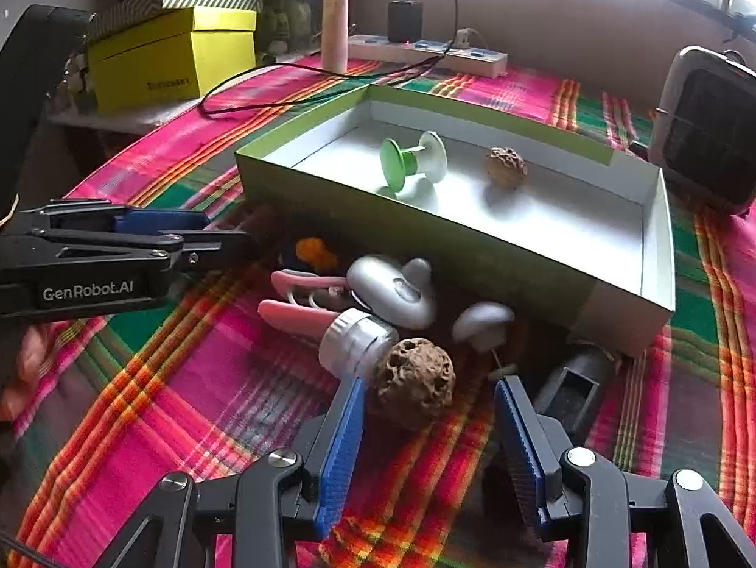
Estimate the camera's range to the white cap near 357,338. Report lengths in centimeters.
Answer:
12.6 cm
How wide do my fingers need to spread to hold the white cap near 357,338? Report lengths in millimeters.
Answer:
21 mm
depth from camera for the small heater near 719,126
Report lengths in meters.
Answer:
0.215 m
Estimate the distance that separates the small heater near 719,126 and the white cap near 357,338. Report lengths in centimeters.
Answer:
31.7 cm
